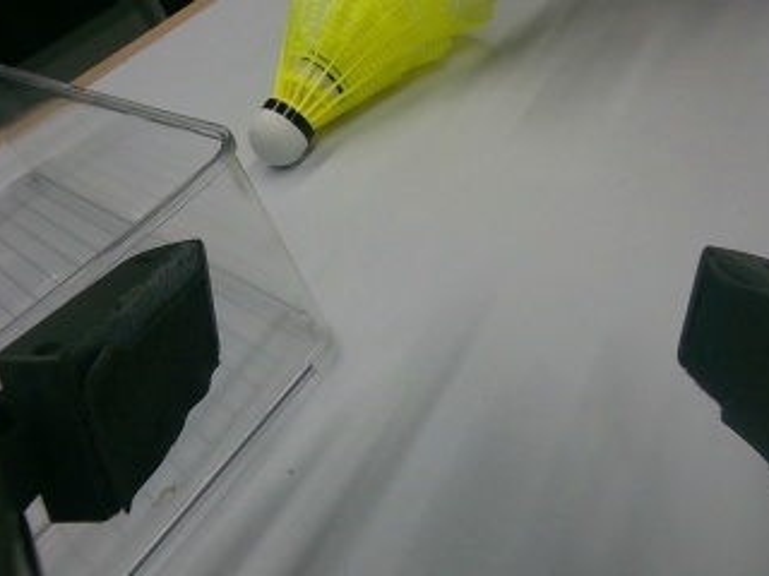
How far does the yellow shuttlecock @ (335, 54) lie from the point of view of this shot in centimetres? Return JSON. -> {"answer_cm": 23.8}
